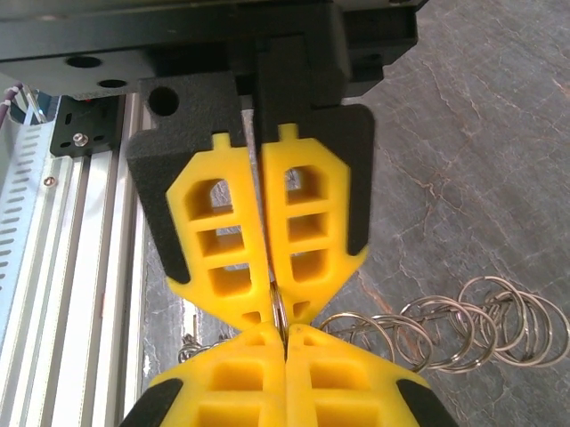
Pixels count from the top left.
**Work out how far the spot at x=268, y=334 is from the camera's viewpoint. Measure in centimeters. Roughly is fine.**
8 cm.

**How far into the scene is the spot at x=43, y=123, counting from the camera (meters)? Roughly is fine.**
0.38 m.

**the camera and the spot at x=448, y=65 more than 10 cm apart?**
Yes.

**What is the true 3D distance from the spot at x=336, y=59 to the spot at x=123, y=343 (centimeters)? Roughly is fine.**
26 cm.

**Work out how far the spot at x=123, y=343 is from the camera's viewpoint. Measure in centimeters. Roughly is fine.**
26 cm.

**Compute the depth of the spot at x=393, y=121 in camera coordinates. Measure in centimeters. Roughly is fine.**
32 cm.

